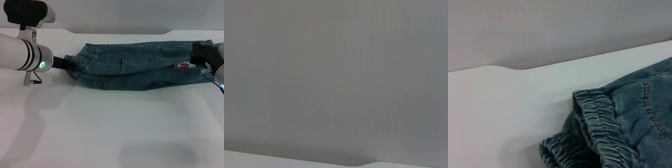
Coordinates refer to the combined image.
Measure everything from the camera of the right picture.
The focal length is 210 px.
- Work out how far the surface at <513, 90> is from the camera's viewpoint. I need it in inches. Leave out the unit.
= 12.2
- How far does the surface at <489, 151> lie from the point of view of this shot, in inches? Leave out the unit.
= 9.9
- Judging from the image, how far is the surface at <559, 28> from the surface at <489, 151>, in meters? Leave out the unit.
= 0.201
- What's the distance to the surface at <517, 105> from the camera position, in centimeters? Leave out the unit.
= 29.4
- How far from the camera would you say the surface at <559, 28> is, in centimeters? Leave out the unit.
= 33.1
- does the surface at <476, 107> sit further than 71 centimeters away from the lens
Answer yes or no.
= no
